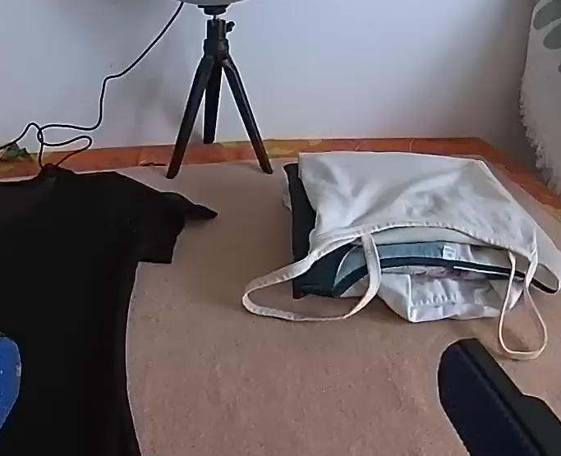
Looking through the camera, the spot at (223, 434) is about 30.8 cm away.
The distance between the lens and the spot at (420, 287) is 41.7 cm.
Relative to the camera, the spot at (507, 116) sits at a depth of 83.9 cm.
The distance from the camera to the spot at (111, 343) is 35.3 cm.
